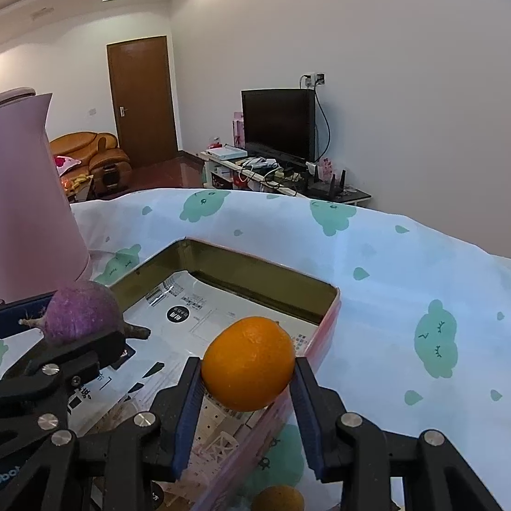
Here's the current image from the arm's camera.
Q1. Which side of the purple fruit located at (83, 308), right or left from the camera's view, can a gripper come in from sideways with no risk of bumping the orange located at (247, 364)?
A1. left

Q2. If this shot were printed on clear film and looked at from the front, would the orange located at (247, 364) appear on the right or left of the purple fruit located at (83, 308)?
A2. right

